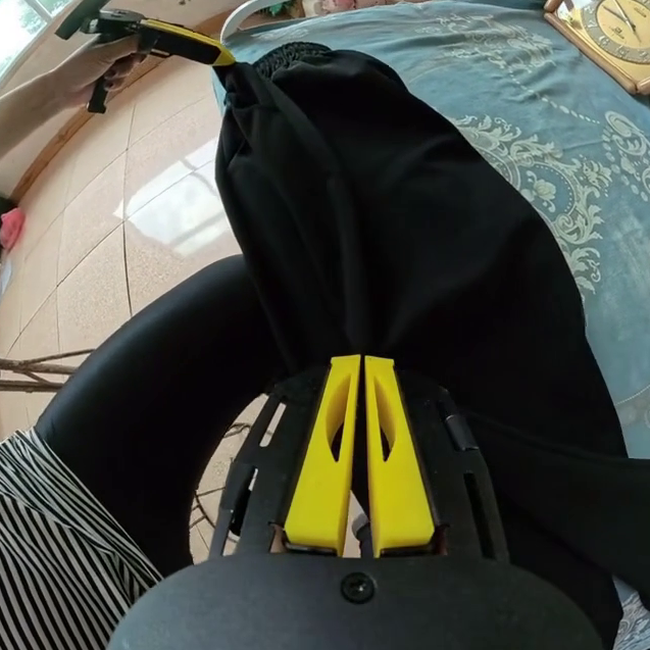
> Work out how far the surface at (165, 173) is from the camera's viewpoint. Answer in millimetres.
1146 mm
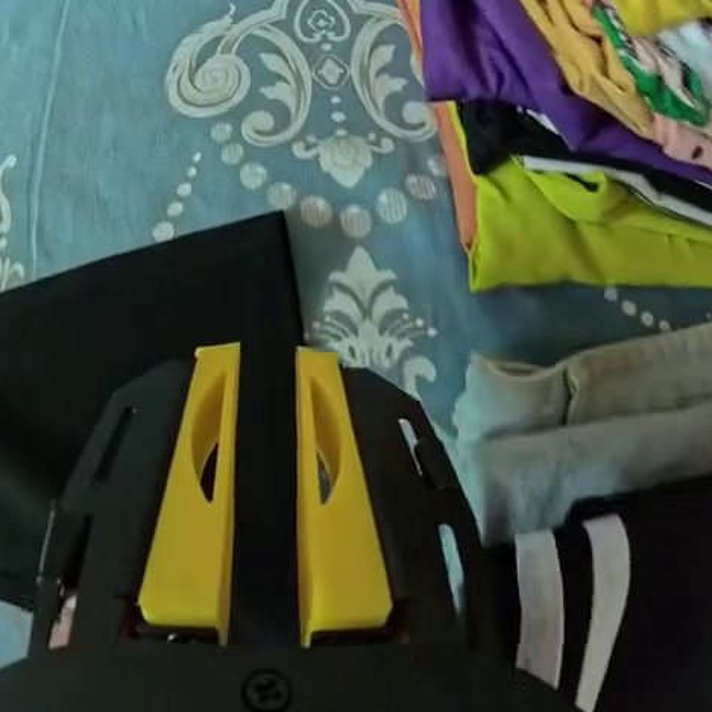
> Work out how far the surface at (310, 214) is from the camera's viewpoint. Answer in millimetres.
231 mm
